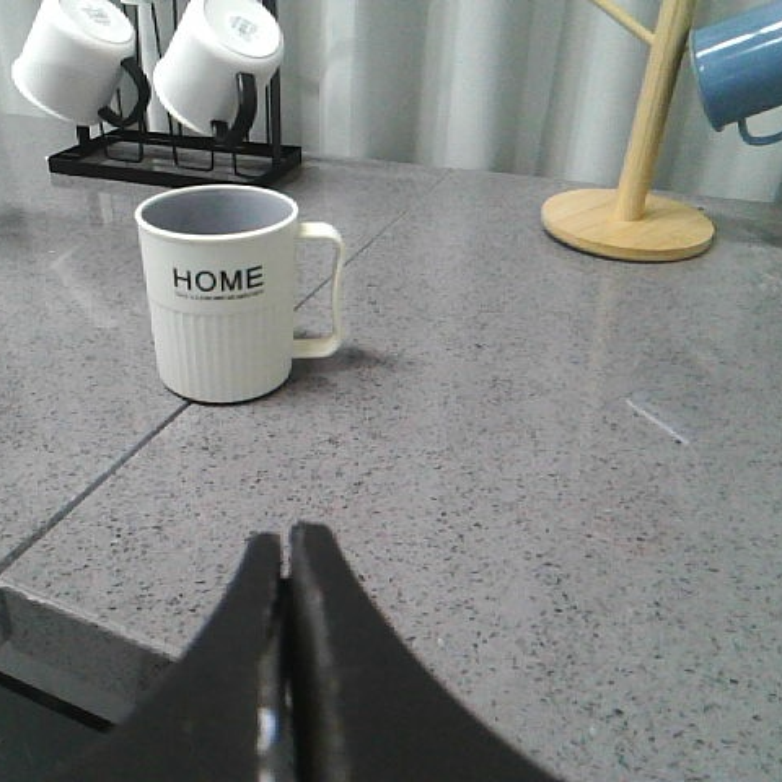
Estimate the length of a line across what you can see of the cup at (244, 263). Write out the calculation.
Actual size: about 11.7 cm
Edges: (233, 184), (263, 395)
Size in the image = sqrt((263 - 233)^2 + (395 - 184)^2) = 213 px
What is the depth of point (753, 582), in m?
0.31
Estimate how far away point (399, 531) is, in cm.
34.0
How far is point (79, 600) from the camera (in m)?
0.31
